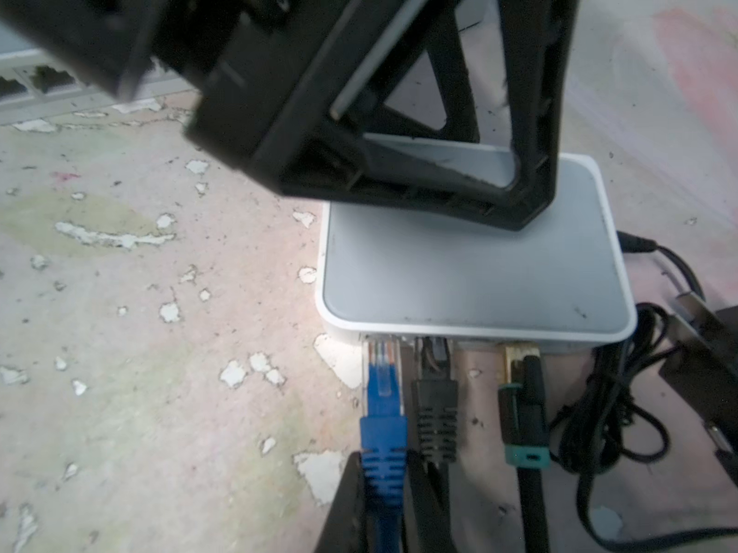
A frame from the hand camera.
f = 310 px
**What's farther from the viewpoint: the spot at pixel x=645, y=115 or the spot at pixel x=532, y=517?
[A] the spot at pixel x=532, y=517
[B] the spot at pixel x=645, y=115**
B

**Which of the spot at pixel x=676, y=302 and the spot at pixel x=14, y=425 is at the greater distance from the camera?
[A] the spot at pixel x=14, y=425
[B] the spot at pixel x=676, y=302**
B

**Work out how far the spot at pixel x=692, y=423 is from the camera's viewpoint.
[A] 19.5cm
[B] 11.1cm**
B

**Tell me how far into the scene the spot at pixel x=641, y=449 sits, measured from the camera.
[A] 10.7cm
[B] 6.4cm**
A

